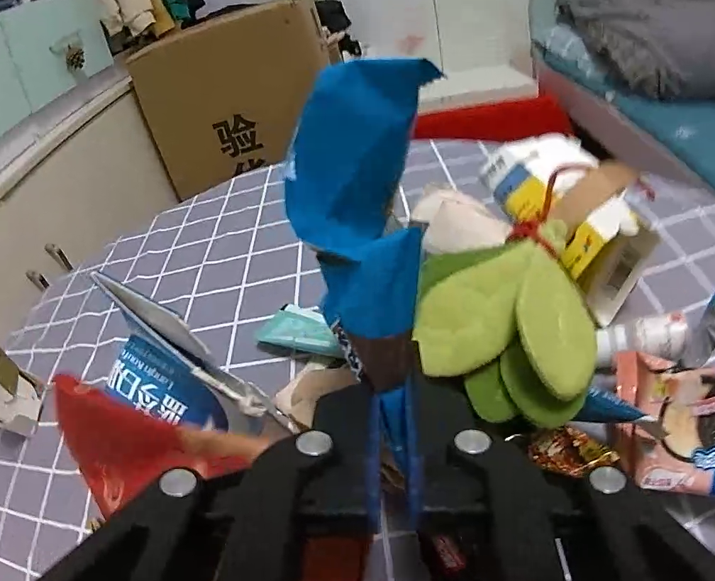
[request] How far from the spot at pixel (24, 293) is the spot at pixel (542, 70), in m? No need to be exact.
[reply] roughly 1.74 metres
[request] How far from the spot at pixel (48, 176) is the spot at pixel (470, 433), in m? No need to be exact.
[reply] roughly 0.81 metres
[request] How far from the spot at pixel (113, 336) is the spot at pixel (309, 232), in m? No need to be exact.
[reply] roughly 0.24 metres
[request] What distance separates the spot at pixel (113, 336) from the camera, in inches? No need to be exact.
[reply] Roughly 11 inches from the viewpoint.
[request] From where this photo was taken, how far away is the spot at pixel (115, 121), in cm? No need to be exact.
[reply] 83 centimetres from the camera.
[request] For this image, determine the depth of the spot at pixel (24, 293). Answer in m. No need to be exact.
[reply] 0.54 metres from the camera.
